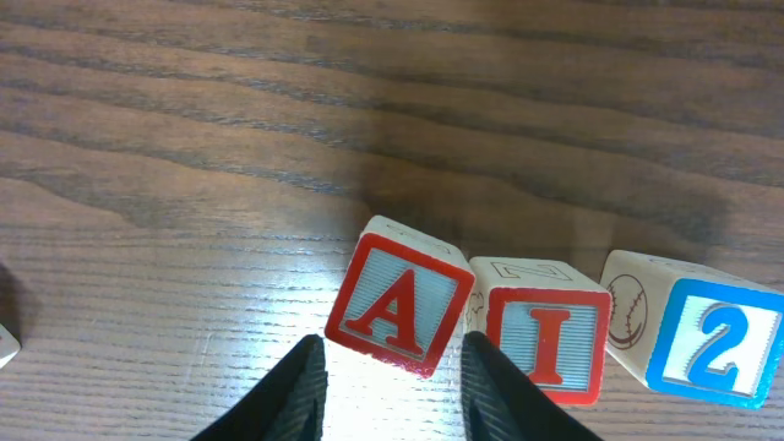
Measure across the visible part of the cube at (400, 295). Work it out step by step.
Actual size ≈ 2.9 cm
Edges: (346, 274), (459, 319)
Size in the image = sqrt((459 - 346)^2 + (319 - 274)^2) = 122 px
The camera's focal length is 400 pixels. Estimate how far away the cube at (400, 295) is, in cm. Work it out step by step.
Depth = focal length * actual size / size in the image = 400 * 2.9 / 122 = 9.5 cm
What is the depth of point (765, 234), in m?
0.121
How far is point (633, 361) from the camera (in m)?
0.101
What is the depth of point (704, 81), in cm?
11.6
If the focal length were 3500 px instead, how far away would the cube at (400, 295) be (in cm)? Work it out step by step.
Depth = focal length * actual size / size in the image = 3500 * 2.9 / 122 = 83.2 cm
